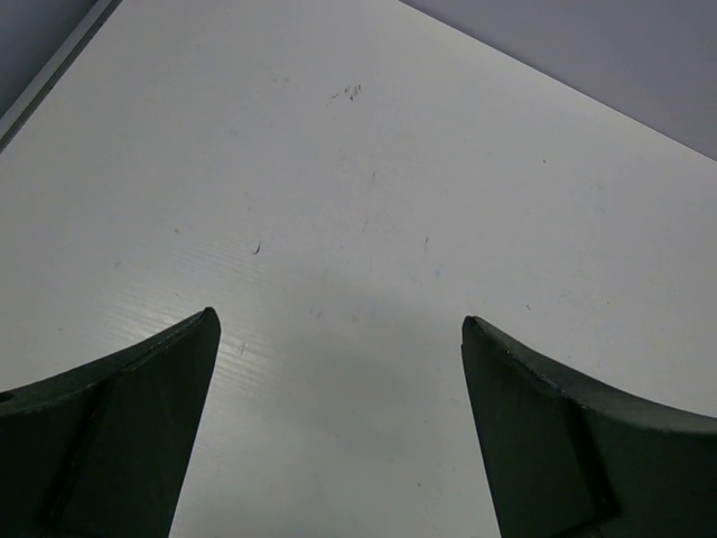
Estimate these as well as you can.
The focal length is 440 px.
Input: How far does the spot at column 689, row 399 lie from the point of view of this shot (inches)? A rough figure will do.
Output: The spot at column 689, row 399 sits about 18 in away.
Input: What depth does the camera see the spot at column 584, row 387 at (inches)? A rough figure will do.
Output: Looks like 3 in.
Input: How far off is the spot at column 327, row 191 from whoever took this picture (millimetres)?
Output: Around 429 mm.
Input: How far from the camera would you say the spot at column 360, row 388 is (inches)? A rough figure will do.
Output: About 15 in from the camera.
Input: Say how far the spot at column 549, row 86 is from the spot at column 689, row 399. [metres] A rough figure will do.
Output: They're about 0.41 m apart.
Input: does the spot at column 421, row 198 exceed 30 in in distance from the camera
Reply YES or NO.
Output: NO
